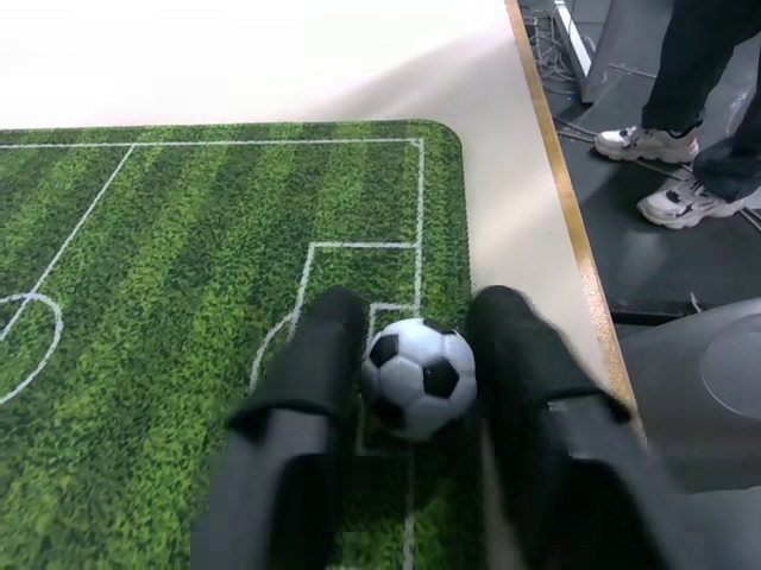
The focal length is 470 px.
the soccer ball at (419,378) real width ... 2.0 cm
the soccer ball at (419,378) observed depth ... 8.0 cm
